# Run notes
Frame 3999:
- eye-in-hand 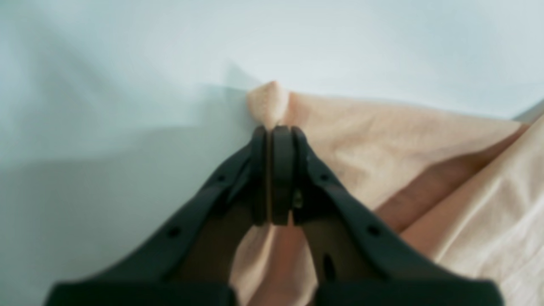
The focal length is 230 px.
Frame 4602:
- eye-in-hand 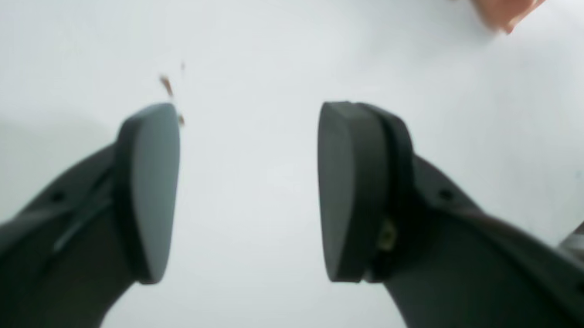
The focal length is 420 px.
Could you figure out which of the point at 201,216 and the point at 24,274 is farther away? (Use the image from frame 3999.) Looks like the point at 24,274.
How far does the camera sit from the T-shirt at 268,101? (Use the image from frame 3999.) About 12.4cm from the camera.
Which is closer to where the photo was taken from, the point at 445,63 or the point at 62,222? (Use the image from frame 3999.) The point at 62,222 is closest.
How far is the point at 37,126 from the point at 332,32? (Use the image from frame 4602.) Roughly 14.0cm in a straight line.
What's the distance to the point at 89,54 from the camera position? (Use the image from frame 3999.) Maybe 11.5cm.
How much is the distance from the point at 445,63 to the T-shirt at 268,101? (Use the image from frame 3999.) 11.3cm
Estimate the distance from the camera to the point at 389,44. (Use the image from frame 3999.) The depth is 13.5cm.
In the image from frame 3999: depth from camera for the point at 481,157 14.0cm or so.
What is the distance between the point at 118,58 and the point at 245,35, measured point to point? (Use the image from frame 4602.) Somewhere around 5.8cm.
